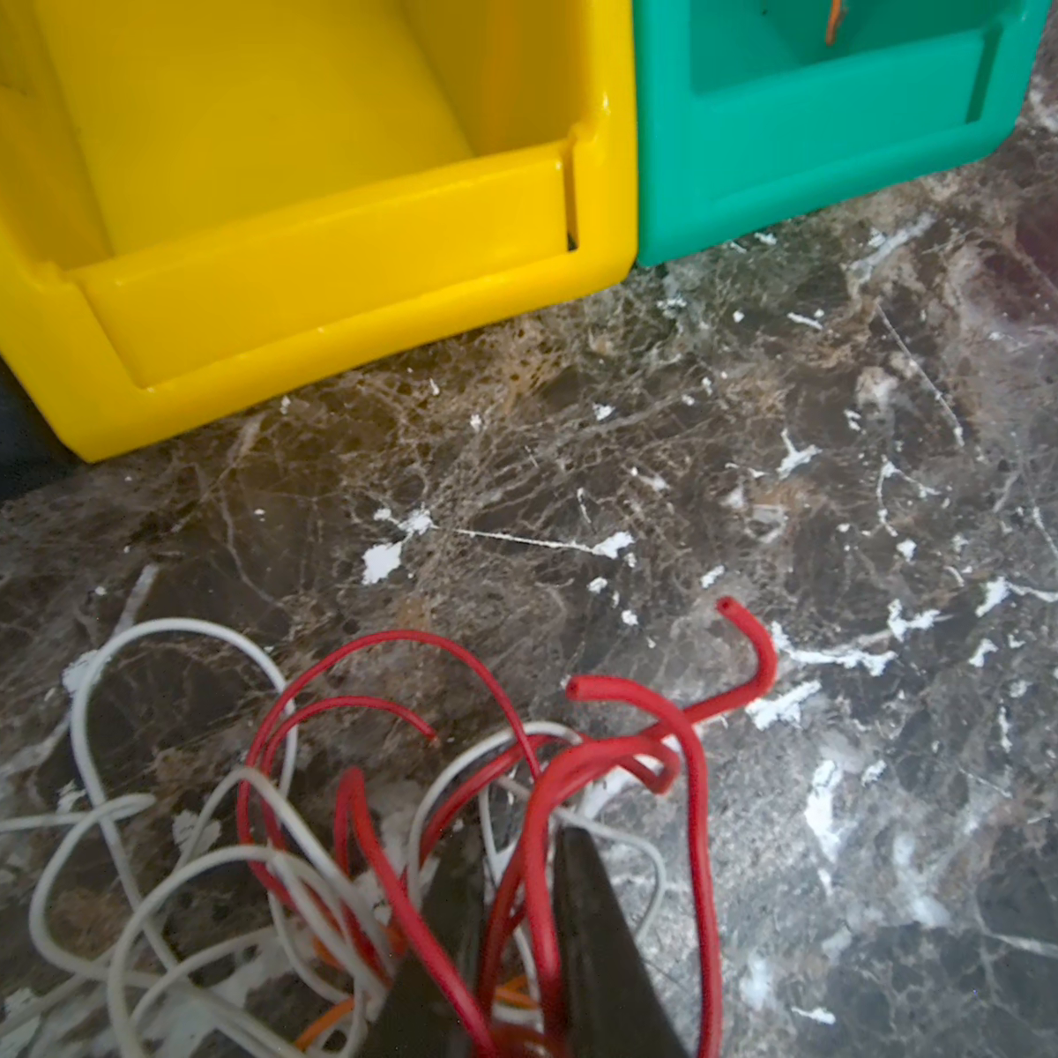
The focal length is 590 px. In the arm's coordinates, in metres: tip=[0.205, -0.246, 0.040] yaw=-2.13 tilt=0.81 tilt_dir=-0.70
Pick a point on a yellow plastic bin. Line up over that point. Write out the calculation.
Yellow plastic bin: at (413, 182)
Where the gripper would land: (516, 864)
Gap right in the picture ≈ -0.021 m
Gap up in the picture ≈ 0.112 m
Picture right, in the arm's axes = (cos(yaw), sin(yaw)) = (cos(-2.13), sin(-2.13)) = (-0.531, -0.848)
Picture up, in the arm's axes = (-sin(yaw), cos(yaw)) = (0.848, -0.531)
Move = gap right * picture right + gap up * picture up = -0.021 * (-0.531, -0.848) + 0.112 * (0.848, -0.531) = (0.106, -0.042) m
New position = tip + move = (0.205, -0.246) + (0.106, -0.042) = (0.311, -0.288) m
Distance to move = sqrt(0.106^2 + (-0.042)^2) = 0.114 m
Lined up before moving (within 0.02 m)? 0.114 >= 0.02, so no
